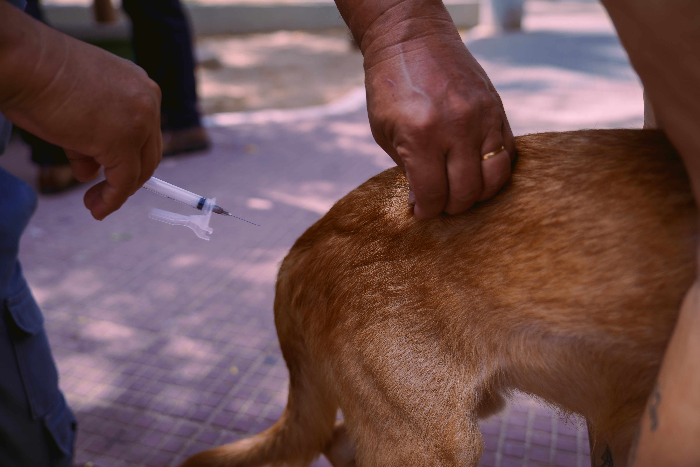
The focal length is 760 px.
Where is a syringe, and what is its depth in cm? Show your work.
Pixel: (184, 196)
Opposite edges: (146, 182), (257, 224)
Apparent size = sqrt((257 - 146)^2 + (224 - 182)^2) = 119 px
Real size ≈ 7.0 cm
Depth = focal length * real size / apparent size = 760 * 7.0 / 119 = 44.7 cm
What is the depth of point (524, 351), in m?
0.372
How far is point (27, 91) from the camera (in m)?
0.353
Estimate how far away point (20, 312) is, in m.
0.501
